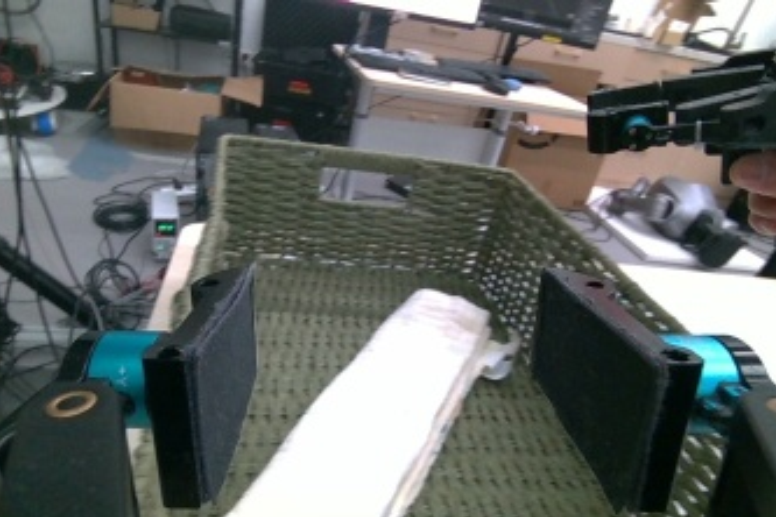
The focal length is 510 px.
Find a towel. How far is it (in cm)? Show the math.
Location: (378, 429)
Edges: (308, 410), (416, 496)
Size in the image = sqrt((416 - 308)^2 + (496 - 410)^2) = 138 px
Actual size: about 7.6 cm
Distance = focal length * actual size / size in the image = 510 * 7.6 / 138 = 28.1 cm
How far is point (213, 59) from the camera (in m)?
2.947
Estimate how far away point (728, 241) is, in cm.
226.2
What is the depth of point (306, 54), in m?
2.832
